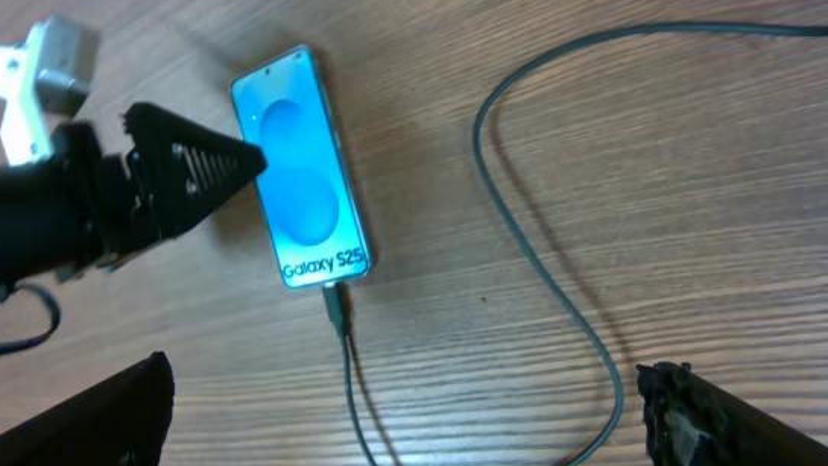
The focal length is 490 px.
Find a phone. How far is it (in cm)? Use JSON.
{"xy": [312, 214], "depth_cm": 31.2}
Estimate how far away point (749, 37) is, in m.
0.220
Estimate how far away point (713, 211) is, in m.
0.234
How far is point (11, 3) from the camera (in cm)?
41.9
